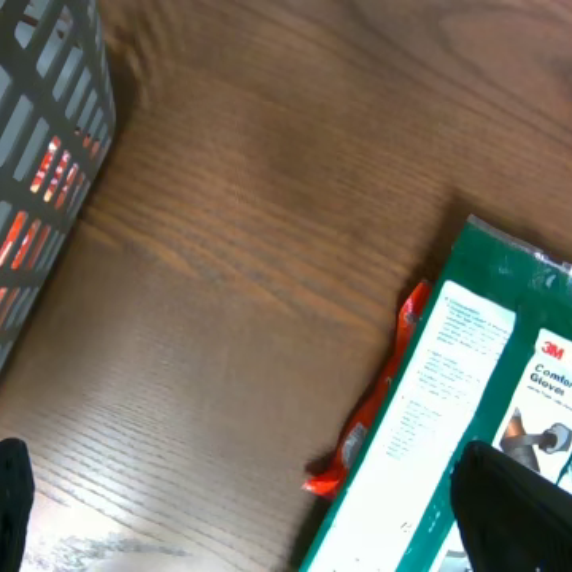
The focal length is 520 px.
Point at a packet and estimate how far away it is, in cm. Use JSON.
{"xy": [324, 483], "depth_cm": 36.0}
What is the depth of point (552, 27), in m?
0.395
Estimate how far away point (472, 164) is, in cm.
38.5
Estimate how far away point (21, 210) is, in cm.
22.4
